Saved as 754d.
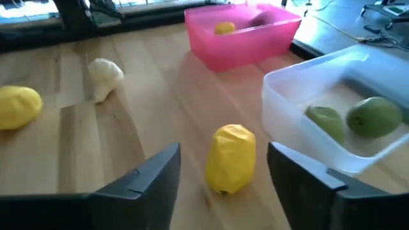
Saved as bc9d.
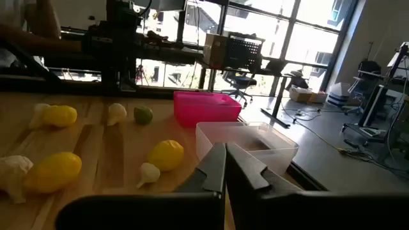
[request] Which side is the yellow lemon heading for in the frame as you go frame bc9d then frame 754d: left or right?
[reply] right
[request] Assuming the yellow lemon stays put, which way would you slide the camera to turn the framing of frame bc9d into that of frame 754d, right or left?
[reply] left
